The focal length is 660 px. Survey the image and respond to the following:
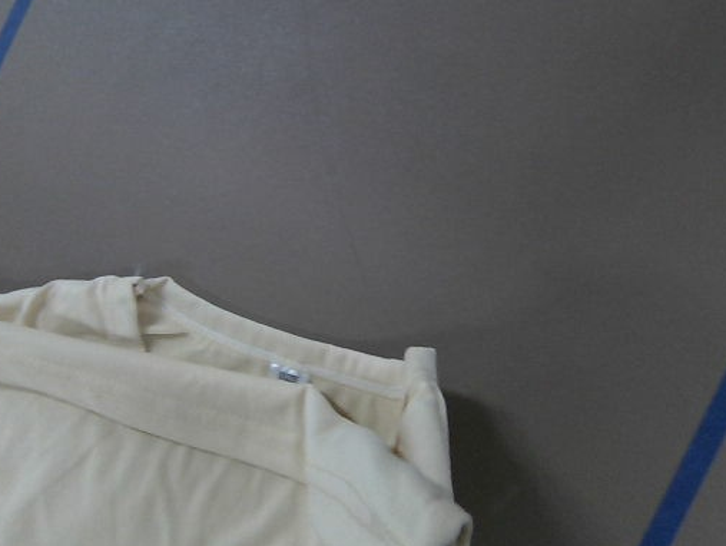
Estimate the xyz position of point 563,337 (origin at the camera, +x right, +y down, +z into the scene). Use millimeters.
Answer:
(85, 27, 285)

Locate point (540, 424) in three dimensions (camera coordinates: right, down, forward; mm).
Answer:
(75, 64, 285)

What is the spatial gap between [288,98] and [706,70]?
7.33 inches

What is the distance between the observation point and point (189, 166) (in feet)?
1.081

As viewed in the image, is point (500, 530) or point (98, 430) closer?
point (500, 530)

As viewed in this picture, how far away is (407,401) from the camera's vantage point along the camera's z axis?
27.7 centimetres

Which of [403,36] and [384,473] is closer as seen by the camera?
[384,473]

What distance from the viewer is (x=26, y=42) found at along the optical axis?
35.6 centimetres

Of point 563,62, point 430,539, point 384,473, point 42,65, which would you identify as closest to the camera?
point 430,539

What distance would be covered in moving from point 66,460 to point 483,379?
204 mm

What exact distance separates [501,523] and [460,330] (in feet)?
0.271

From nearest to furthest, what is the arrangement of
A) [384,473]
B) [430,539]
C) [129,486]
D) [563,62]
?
[430,539] → [384,473] → [563,62] → [129,486]

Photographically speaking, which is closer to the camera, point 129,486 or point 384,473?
point 384,473

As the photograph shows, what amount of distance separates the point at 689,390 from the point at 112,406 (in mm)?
257

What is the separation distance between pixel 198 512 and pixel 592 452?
0.575 ft

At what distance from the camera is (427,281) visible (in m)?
0.300

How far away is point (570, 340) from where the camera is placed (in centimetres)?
28.5

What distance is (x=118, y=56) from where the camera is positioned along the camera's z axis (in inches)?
13.50

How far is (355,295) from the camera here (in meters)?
0.306

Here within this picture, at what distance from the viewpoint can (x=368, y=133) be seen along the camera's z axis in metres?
0.310

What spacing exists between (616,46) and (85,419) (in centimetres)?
30.3

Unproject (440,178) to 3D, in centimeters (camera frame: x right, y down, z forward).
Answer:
(3.5, -4.3, 30.2)

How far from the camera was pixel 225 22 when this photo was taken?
13.00 inches
